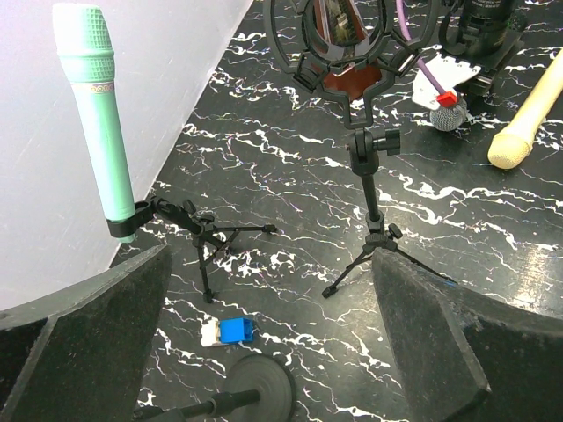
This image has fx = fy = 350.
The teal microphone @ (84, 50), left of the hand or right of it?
For the teal microphone @ (84, 50), it's left.
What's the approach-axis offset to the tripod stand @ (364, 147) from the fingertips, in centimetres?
About 10.1 cm, forward only.
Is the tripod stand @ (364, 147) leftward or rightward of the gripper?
It's right for the tripod stand @ (364, 147).
